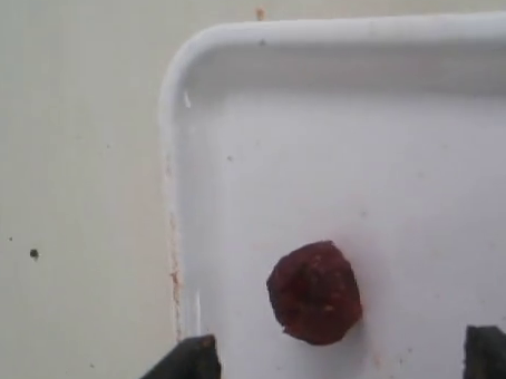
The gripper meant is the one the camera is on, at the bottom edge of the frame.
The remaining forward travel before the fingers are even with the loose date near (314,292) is 0.039 metres.
